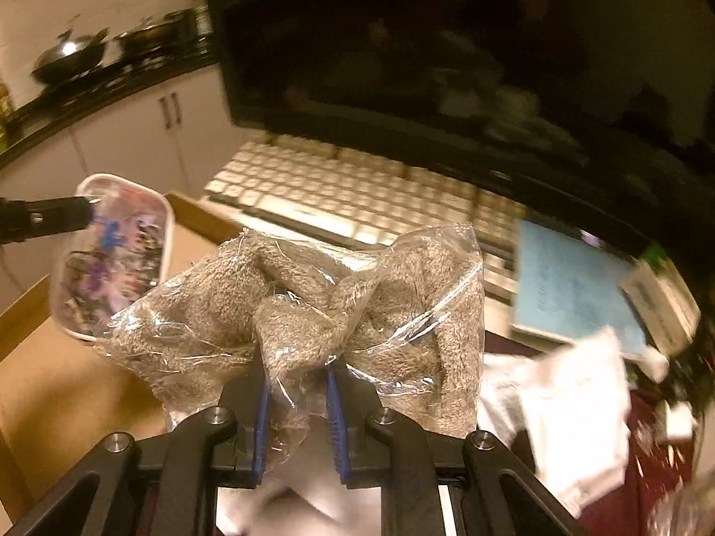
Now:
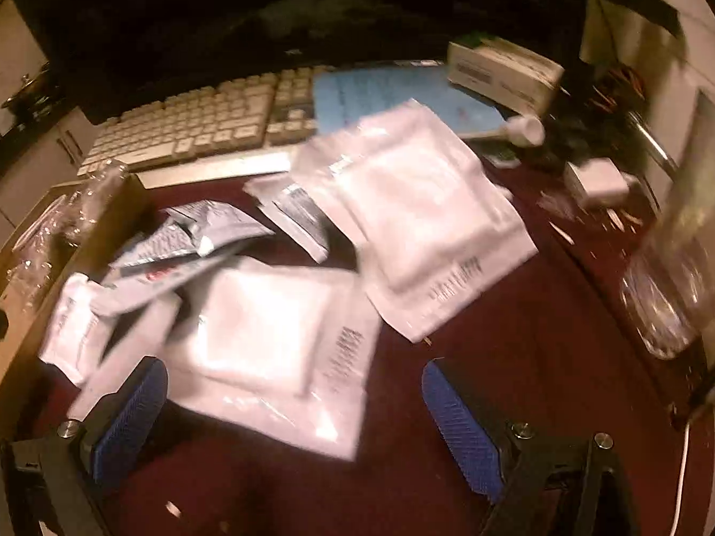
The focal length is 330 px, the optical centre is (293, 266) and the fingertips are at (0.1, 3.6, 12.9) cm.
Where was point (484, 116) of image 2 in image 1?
[633, 336]
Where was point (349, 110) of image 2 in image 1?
[548, 289]
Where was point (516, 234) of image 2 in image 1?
[619, 469]
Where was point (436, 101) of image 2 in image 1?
[608, 306]
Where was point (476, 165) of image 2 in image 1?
[627, 410]
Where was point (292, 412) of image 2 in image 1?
out of view
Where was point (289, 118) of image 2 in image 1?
[487, 263]
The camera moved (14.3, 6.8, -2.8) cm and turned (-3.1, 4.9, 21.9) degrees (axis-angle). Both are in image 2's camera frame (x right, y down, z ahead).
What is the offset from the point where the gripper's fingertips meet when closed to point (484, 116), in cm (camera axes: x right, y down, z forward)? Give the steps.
Match in image 1: (633, 336)
Lens distortion: too large to triangulate
Depth ≈ 23.6 cm
Right of the camera ≈ 17.1 cm
Down from the camera ≈ -13.4 cm
From the fingertips = (right, down, depth) − fingertips = (17.1, -13.4, 23.6) − (0.1, 3.6, 12.9) = (17.0, -17.0, 10.7) cm
Between the fingers? no
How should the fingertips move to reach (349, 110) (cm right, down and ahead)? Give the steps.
Match in image 1: (548, 289)
Lens distortion: too large to triangulate
Depth ≈ 27.2 cm
Right of the camera ≈ 5.1 cm
Down from the camera ≈ -14.1 cm
From the fingertips = (right, down, depth) − fingertips = (5.1, -14.1, 27.2) − (0.1, 3.6, 12.9) = (5.0, -17.7, 14.3) cm
Between the fingers? no
